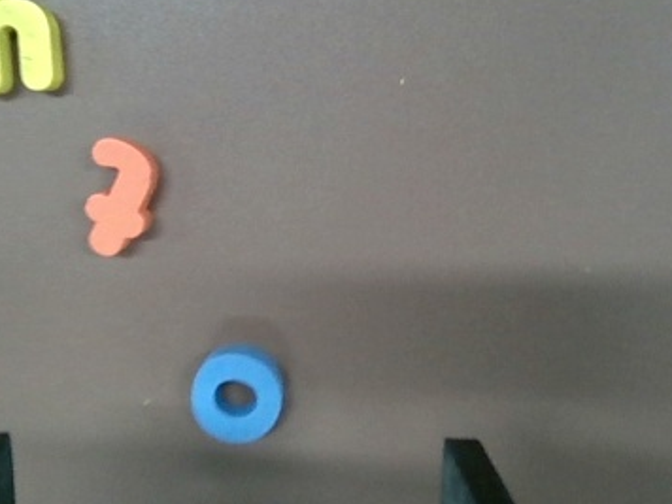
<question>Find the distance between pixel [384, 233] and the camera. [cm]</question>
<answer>about 19.7 centimetres</answer>
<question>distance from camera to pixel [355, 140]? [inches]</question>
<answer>about 7.6 inches</answer>
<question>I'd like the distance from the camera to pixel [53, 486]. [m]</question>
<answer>about 0.212 metres</answer>
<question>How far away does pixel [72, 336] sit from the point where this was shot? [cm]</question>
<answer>about 20.4 centimetres</answer>
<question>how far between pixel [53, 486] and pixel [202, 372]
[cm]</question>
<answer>about 6.0 centimetres</answer>
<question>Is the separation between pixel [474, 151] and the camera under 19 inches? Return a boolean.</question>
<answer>true</answer>
